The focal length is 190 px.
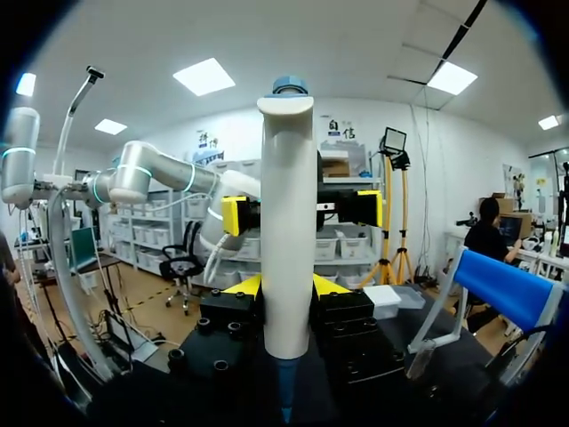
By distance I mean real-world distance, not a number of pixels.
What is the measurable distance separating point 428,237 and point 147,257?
4.253 meters

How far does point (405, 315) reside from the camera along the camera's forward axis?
44.6 centimetres

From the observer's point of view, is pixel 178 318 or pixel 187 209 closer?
pixel 178 318

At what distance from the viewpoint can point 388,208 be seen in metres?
1.620

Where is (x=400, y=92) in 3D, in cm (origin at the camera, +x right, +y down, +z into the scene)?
(155.4, -158.9, 189.3)

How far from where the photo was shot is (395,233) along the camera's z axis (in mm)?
2132

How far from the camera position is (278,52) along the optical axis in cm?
143.2

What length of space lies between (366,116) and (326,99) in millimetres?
622

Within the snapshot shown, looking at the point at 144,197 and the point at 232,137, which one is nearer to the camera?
the point at 144,197

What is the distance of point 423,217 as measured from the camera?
2098 millimetres

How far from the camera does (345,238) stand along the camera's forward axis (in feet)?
5.857

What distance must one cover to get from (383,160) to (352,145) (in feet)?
2.286

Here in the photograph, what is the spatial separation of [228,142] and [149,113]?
5.362 ft

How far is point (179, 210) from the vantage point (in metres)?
2.301

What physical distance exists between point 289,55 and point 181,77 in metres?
1.264

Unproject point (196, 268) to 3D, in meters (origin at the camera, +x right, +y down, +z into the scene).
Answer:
(-0.936, 0.613, 1.677)

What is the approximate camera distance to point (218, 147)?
2.597 metres

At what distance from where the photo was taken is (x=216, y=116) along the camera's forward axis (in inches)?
103.27

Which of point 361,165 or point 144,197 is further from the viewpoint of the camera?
point 361,165

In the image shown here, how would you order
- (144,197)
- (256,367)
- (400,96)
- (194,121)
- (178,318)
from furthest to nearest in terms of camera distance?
1. (194,121)
2. (400,96)
3. (178,318)
4. (144,197)
5. (256,367)

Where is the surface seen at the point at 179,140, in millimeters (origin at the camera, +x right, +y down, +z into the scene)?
(-1916, -1190, 2749)

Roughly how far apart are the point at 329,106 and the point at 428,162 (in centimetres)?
165.4

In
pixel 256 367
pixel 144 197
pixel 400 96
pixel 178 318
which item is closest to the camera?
pixel 256 367
